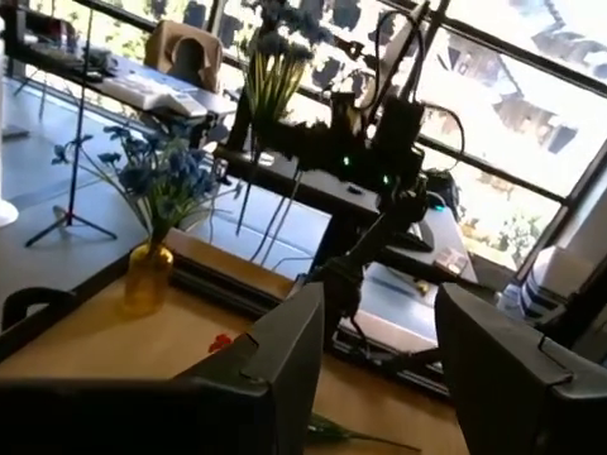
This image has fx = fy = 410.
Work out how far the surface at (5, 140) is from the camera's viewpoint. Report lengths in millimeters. 2745 millimeters
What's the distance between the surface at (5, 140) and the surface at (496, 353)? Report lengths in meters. 3.338 meters
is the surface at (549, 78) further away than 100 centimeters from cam yes
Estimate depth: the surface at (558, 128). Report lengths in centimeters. 299.9 centimeters
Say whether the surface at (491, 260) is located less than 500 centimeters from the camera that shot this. yes
